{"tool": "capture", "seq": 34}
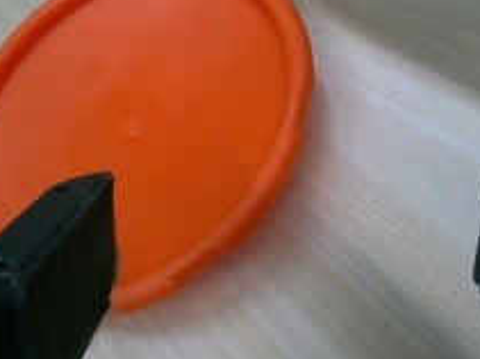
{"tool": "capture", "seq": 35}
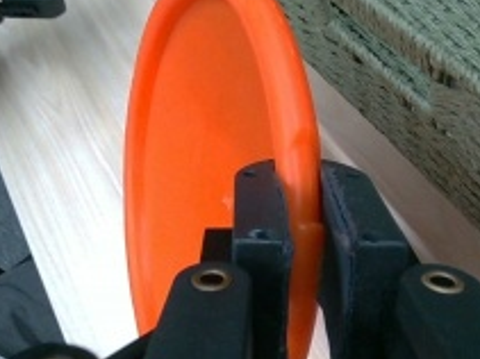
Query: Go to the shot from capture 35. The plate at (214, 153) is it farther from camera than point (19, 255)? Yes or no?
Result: No
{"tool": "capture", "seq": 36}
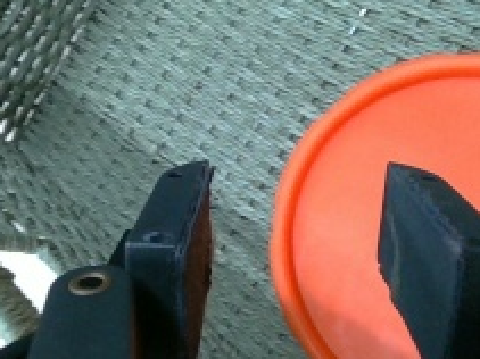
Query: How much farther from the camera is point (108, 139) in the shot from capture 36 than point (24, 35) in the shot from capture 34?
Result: 10.2 centimeters
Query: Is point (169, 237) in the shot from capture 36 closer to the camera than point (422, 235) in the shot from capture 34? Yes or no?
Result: Yes
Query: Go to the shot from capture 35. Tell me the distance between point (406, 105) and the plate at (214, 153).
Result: 11.1 centimeters
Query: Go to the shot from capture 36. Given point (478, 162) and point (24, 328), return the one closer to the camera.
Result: Point (24, 328)
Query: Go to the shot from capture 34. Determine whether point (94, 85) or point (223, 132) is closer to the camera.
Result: Point (223, 132)
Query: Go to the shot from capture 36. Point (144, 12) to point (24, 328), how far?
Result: 22.9 centimeters
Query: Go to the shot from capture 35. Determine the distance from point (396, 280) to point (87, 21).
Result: 45.0 centimeters
